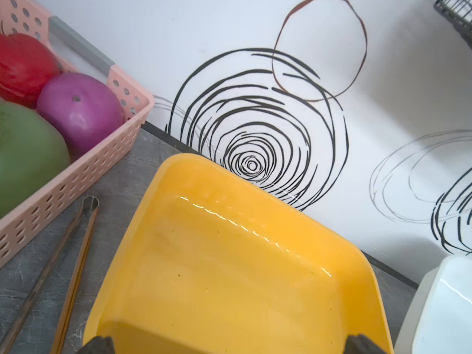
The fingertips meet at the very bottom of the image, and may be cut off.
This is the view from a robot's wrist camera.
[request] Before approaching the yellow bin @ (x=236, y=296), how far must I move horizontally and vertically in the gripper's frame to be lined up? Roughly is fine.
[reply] 1 cm to the right / 16 cm down
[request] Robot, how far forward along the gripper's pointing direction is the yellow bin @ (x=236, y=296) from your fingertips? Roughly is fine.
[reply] 18 cm
